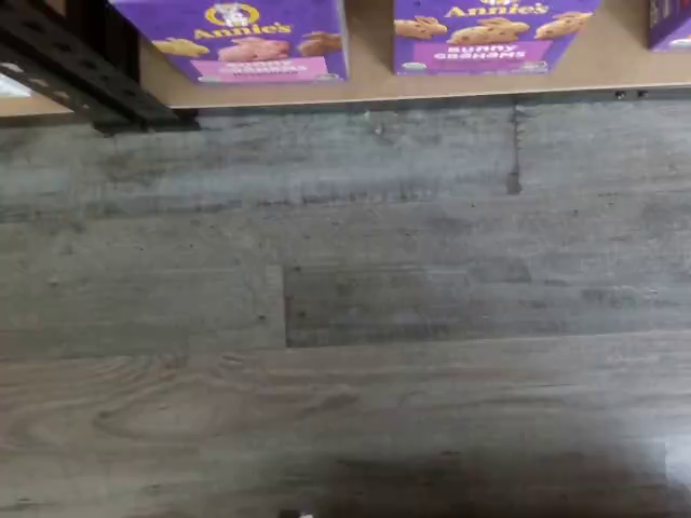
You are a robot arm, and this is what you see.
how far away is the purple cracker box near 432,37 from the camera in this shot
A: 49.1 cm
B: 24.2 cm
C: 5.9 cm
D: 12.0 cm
A

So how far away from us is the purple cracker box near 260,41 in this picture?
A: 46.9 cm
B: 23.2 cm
A

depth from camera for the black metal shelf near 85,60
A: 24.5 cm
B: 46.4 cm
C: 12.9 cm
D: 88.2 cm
B

